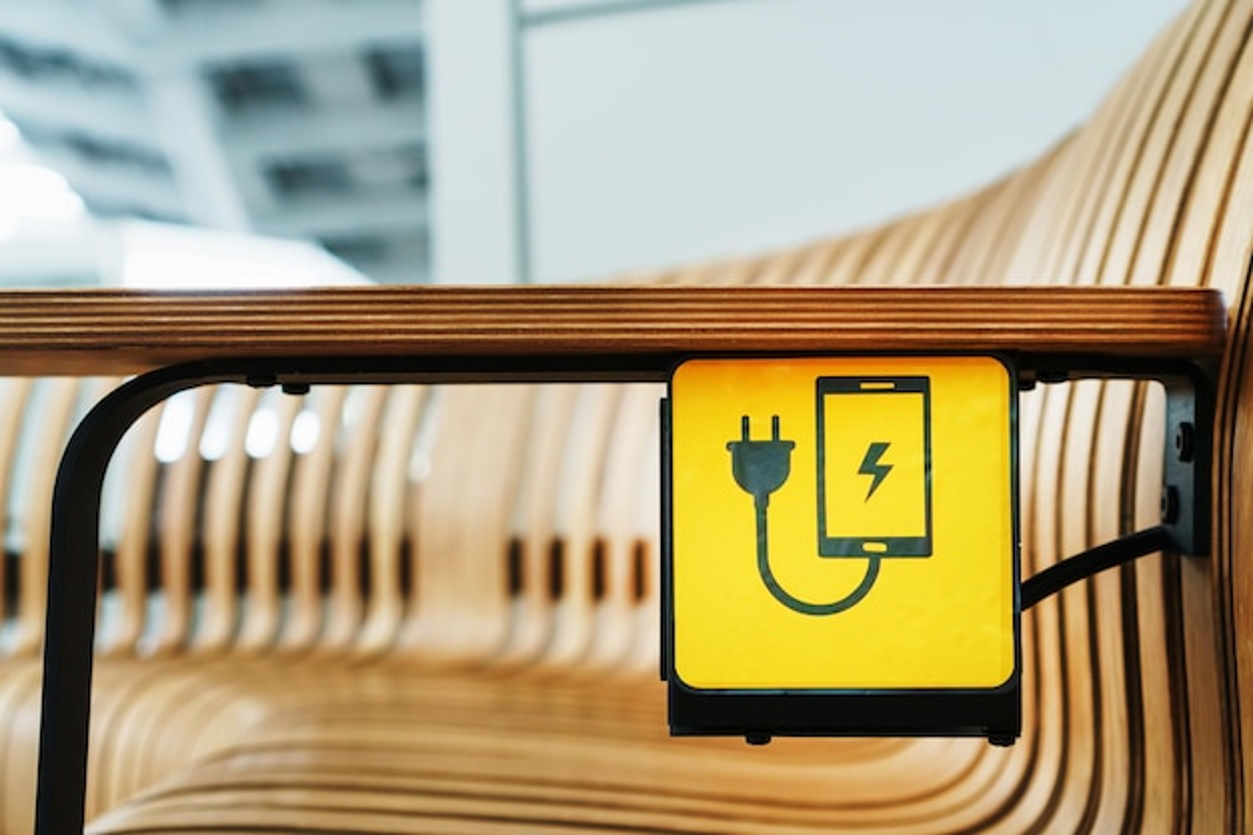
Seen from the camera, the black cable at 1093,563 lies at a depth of 73.6 centimetres.
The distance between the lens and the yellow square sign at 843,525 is 69.4 centimetres.
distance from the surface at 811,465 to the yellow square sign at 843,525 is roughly 2.5 centimetres
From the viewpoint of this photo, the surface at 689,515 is 69.3 centimetres away.
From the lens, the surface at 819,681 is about 68.6 centimetres away.
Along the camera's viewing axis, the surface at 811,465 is 69.4 centimetres out.
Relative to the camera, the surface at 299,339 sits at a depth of 67.5 centimetres.
